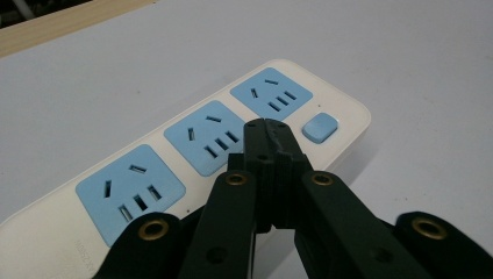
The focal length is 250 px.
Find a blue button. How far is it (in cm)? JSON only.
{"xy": [321, 126], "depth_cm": 12.3}
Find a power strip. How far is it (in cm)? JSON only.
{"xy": [156, 177], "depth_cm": 10.6}
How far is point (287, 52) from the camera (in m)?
0.209
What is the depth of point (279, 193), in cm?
8.0
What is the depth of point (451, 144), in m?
0.155
